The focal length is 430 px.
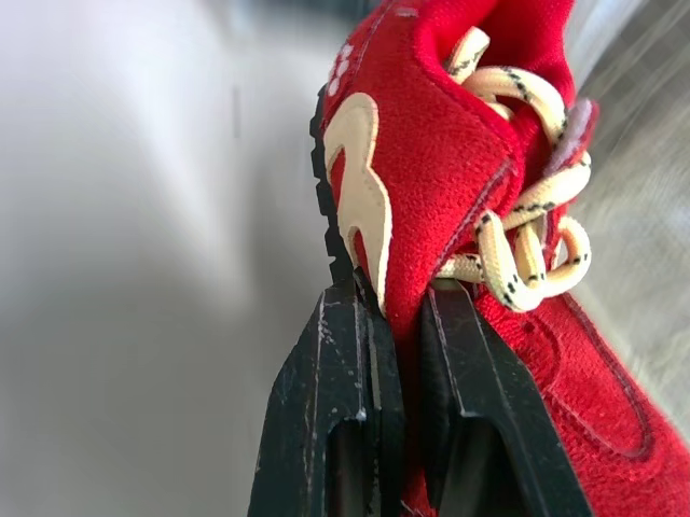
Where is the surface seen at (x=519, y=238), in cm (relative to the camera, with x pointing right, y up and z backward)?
(3.4, 0.4, -8.4)

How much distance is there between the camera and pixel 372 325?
0.230 feet

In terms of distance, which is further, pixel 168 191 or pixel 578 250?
pixel 168 191

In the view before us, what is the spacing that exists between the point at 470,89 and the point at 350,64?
3.2 cm

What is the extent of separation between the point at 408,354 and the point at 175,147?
0.417 ft

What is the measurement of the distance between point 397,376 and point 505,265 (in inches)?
1.13

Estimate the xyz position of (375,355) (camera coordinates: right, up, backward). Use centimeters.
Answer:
(0.4, -1.5, -6.5)

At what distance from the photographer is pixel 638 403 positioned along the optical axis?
92 millimetres

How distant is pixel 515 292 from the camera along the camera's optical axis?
7.6 cm

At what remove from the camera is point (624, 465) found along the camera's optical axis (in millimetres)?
83

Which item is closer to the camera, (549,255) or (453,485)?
(453,485)

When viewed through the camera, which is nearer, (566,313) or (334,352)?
(334,352)

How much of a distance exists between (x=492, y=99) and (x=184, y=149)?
0.116m

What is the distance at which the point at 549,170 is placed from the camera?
0.083 meters

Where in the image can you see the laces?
(518, 248)

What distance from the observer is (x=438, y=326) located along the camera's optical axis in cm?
6.8

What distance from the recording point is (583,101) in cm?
8.7

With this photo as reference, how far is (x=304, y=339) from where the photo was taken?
2.63 inches
